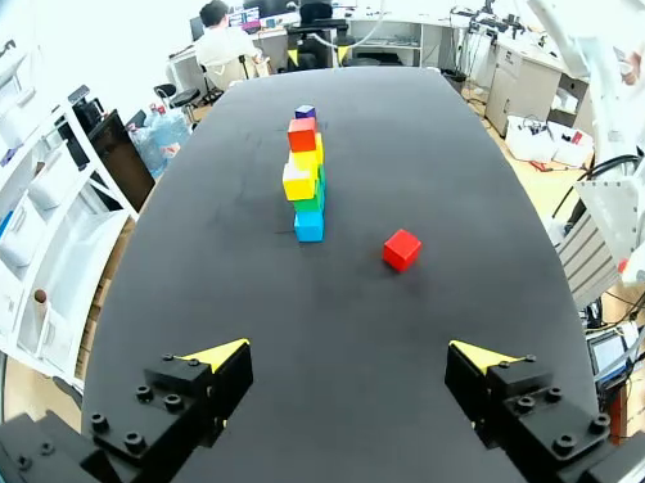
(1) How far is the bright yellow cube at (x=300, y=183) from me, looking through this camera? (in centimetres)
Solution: 28.1 cm
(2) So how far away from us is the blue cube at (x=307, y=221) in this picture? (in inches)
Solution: 12.5 in
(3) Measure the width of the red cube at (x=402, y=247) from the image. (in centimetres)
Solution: 4.4 cm
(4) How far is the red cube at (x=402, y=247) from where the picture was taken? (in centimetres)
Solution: 29.3 cm
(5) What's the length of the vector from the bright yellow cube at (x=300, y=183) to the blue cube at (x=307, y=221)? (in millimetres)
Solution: 53 mm
